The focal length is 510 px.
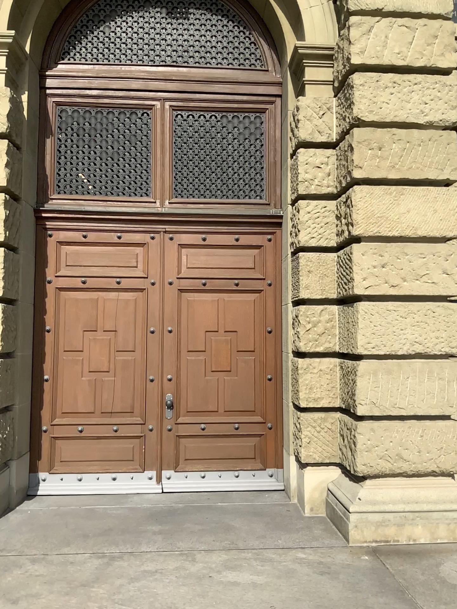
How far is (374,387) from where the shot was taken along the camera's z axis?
14.2 ft

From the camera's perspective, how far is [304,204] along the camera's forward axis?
494cm

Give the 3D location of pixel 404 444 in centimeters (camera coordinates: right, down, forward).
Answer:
(148, 123, 425)

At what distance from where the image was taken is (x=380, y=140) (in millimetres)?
4461

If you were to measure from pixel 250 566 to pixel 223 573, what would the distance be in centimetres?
22

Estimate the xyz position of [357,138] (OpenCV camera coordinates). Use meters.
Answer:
(1.15, -1.42, 4.50)

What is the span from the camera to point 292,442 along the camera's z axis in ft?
16.3

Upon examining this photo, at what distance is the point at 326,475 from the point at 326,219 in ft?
7.74

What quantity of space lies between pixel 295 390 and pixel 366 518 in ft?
4.31

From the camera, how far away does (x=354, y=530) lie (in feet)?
13.1

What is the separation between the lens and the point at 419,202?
14.4ft

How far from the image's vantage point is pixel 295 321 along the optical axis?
4.89 m

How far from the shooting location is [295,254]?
4969 millimetres

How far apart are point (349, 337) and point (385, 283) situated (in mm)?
576

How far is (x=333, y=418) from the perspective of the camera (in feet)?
15.2

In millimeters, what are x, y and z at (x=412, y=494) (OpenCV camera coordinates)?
(1493, 1597, 4109)

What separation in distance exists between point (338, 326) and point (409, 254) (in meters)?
0.87
